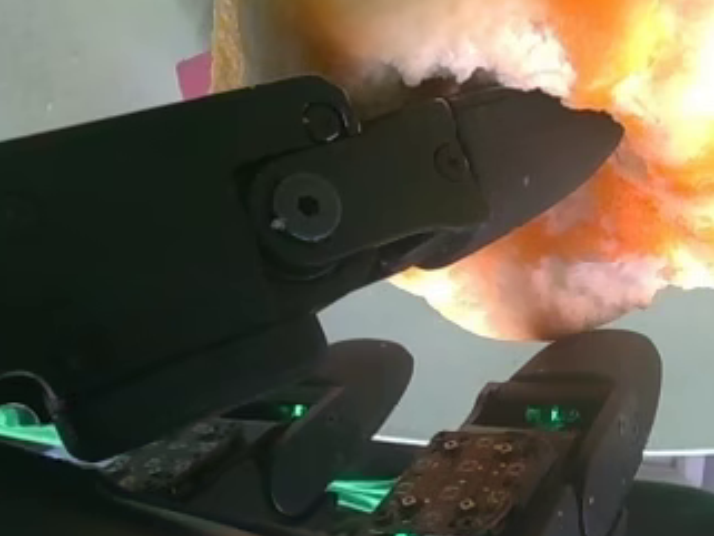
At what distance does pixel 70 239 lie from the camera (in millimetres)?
74

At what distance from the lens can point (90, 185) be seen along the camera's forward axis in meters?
0.076

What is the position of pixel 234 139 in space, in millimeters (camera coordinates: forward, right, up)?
(82, -11, 11)

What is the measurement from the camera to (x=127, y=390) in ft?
0.246

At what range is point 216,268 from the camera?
0.261 ft

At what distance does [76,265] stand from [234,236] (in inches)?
0.53

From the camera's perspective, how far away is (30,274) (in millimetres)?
73

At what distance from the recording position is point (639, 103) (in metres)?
0.103

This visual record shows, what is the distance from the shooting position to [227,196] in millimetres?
81

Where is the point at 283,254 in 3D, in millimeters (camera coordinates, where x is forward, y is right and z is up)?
(81, -6, 1)

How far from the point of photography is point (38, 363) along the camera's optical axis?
7.2 centimetres

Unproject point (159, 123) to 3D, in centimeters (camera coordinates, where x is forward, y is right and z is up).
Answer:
(7.9, -1.7, 1.2)

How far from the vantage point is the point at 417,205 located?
8.8 centimetres
